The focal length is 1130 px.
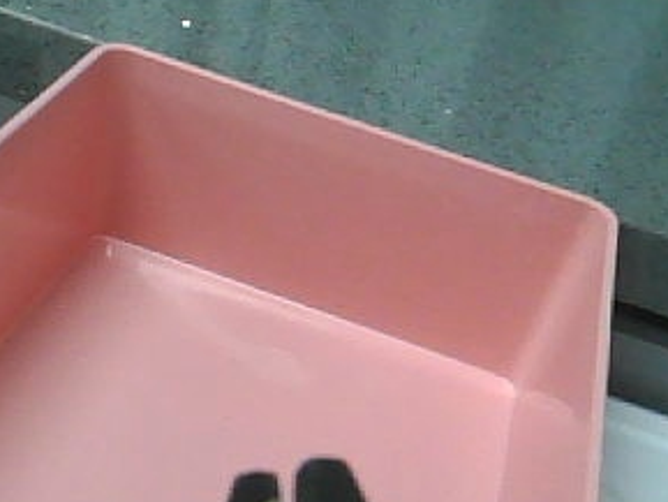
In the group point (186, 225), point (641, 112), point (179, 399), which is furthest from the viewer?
point (641, 112)

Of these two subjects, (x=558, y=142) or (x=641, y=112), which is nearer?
(x=558, y=142)

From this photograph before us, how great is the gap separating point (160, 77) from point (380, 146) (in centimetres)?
10.0

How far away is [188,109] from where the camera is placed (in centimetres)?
49.5

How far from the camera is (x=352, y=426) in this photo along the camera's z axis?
0.474m

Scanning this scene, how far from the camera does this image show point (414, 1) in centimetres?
66.0

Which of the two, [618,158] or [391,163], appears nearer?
[391,163]

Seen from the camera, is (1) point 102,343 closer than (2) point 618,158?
Yes

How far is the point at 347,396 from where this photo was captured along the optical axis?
489 mm

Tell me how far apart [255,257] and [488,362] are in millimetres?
118

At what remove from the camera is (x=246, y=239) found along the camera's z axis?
52.2cm

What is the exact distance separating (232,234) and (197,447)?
0.116 meters

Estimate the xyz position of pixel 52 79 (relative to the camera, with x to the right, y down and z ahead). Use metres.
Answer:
(-0.131, -0.079, 0.522)

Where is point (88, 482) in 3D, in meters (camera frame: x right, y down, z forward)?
(-0.090, 0.085, 0.415)

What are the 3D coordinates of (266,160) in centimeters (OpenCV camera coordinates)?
(-3.0, -4.0, 49.8)

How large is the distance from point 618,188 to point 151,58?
21.6cm

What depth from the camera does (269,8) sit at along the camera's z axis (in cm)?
60.0

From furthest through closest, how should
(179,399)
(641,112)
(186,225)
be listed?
(641,112) > (186,225) > (179,399)

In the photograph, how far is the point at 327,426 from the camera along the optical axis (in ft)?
1.544

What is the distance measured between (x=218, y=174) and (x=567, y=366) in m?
0.176

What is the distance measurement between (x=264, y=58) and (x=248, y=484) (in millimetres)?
452

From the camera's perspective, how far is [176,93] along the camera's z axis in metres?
0.492

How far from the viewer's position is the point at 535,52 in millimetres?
637
